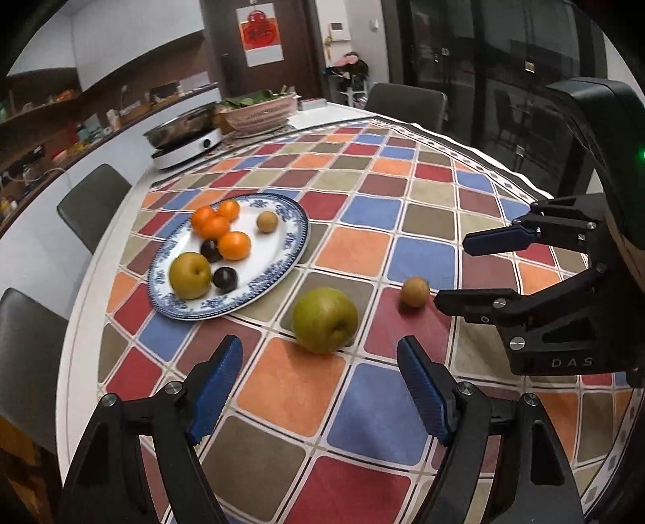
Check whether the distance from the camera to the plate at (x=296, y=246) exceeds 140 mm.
Yes

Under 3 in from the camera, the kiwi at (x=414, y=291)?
No

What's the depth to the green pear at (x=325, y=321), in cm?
Roughly 16.2 cm from the viewpoint.

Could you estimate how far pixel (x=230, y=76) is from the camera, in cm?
Around 155.2 cm.

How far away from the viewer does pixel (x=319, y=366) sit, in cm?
Looks like 18.1 cm.

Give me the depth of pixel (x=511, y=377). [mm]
About 142 mm from the camera.

